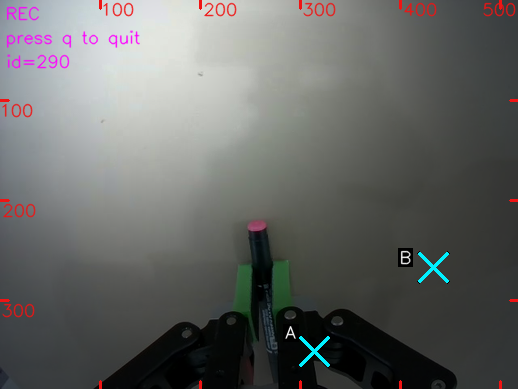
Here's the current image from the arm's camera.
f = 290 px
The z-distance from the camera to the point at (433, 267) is 0.155m.
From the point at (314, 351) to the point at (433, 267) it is 0.102m.
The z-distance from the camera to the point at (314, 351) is 0.102m.
